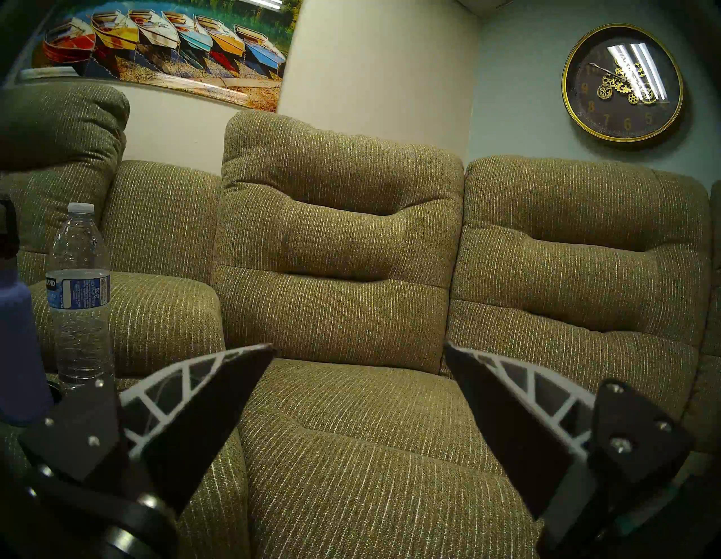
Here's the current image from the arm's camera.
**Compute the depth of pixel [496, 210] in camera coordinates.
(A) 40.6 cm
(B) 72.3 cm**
(B)

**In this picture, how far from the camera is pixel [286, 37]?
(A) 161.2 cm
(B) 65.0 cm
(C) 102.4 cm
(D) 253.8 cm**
(C)

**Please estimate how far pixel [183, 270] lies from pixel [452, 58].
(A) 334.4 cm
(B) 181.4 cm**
(B)

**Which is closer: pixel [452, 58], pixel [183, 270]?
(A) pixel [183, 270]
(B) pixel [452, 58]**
(A)

